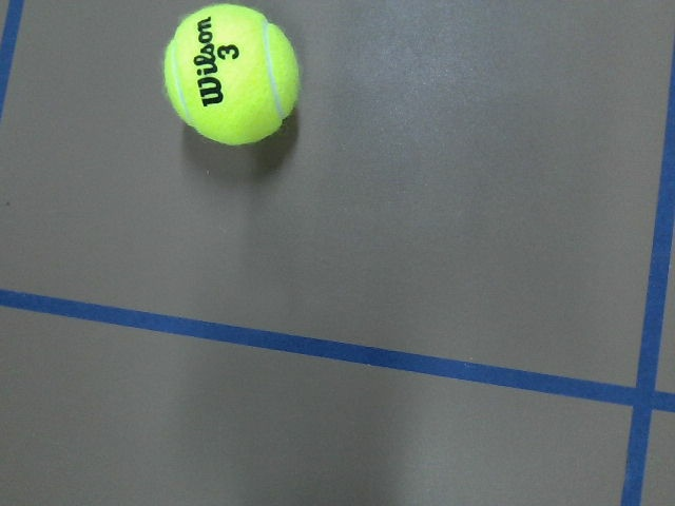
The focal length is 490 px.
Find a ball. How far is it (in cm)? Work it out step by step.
Pixel: (230, 63)
Endpoints: (192, 127), (268, 22)
Size in the image = sqrt((268 - 192)^2 + (127 - 22)^2) = 130 px
True size ≈ 6.4 cm
Distance = focal length * true size / size in the image = 490 * 6.4 / 130 = 24.1 cm
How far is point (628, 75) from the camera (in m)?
0.273
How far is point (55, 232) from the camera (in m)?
0.297
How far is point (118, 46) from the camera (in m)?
0.300
